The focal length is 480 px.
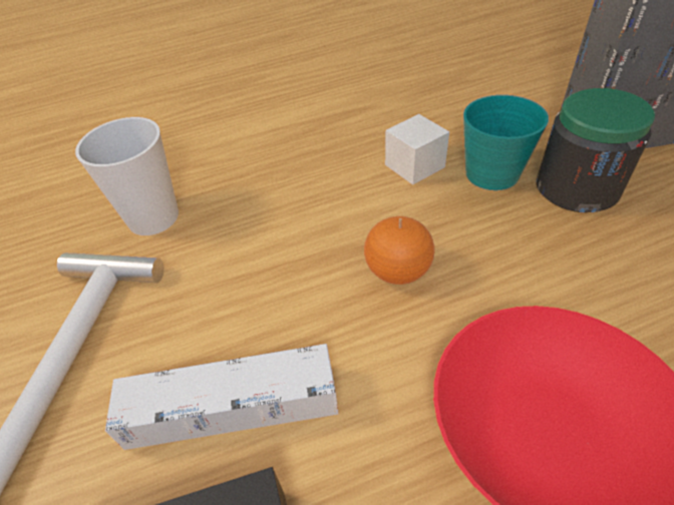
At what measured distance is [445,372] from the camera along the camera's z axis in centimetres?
37.9

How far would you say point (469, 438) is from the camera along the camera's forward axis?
0.365 m

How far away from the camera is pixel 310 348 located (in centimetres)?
39.5

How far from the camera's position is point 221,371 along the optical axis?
1.261 ft

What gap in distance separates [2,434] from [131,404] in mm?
111

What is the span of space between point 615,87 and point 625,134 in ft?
0.324

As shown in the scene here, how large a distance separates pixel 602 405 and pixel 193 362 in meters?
0.340

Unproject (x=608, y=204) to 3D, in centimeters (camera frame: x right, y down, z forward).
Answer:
(28.1, -4.9, 52.5)

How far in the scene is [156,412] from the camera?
0.363 m

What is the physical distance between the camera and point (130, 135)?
21.06 inches

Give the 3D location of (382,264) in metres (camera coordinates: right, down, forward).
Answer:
(0.041, 0.011, 0.449)

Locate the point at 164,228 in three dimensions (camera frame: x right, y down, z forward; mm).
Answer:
(-203, -28, 558)

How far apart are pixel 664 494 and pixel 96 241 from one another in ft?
1.864

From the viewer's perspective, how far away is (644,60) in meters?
0.513

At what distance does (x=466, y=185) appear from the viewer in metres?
0.579

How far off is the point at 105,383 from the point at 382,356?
251 mm

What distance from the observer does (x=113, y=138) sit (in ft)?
1.738
